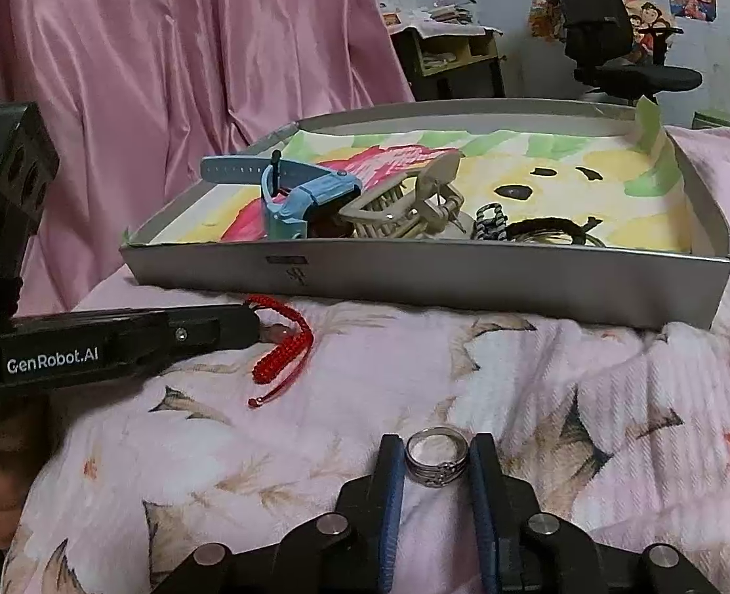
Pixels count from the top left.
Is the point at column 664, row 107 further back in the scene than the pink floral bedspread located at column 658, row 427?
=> yes
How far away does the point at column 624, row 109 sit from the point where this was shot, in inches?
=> 10.4 in
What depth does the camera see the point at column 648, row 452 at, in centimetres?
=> 8.1 cm
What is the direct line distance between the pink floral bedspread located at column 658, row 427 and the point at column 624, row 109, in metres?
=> 0.301 m
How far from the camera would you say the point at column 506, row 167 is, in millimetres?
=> 260 mm
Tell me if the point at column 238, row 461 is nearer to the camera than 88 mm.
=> no
